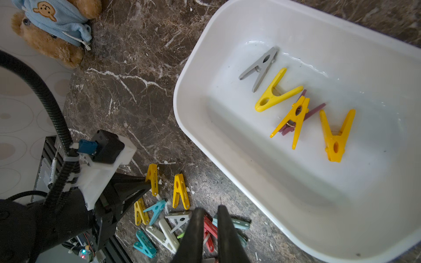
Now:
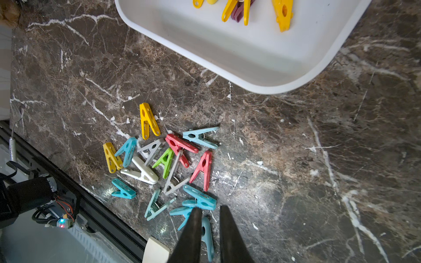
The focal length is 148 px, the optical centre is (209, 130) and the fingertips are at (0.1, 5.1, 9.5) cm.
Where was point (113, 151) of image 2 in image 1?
[142, 206]
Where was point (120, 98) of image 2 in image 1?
[156, 159]
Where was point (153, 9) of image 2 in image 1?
[202, 96]
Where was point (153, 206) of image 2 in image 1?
out of view
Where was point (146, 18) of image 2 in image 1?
[195, 108]
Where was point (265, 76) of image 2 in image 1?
[307, 196]
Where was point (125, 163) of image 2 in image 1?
[151, 222]
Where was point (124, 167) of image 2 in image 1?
[150, 224]
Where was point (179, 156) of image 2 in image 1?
[206, 241]
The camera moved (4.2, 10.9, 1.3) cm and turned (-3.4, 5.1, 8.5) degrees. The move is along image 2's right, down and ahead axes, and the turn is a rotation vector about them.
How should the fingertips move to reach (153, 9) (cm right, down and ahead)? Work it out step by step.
Match in image 1: (202, 96)
Lens distortion: small
Corrected for the turn = (202, 96) rotated by (3.4, -5.1, -8.5) degrees = (183, 89)
Shift in y = 89 - 9 = 80 px
Pixels from centre = 89 - 130 = -41 px
Depth = (focal length · move down - pixels from centre · move ahead) / shift = (148 · 10.9 - (-41) · 1.3) / 80 = (1613.2 - (-53.3)) / 80 = 1666.5 / 80 = 20.8 cm
Right of the camera ≈ -8.0 cm
Down from the camera ≈ -15.9 cm
Offset = (right, down, depth) - fingertips = (-8.0, -15.9, 20.8) - (0.1, 5.1, 9.5) = (-8.1, -21.0, 11.3) cm
Between the fingers? no
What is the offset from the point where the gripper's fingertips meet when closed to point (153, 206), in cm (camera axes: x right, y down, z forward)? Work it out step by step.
Match in image 1: out of view, so can't triangulate
Depth by eye ≈ 25.7 cm
Right of the camera ≈ -9.9 cm
Down from the camera ≈ 12.4 cm
Offset = (right, down, depth) - fingertips = (-9.9, 12.4, 25.7) - (0.1, 5.1, 9.5) = (-10.0, 7.3, 16.2) cm
Between the fingers? no
